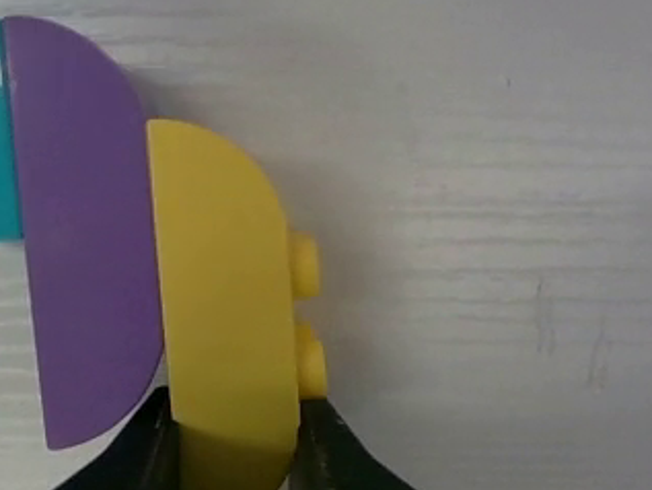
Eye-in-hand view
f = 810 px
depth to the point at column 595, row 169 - 6 in
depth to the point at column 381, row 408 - 6 in
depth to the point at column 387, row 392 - 6 in
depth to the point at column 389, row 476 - 4 in
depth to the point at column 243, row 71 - 6 in
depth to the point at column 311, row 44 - 6 in
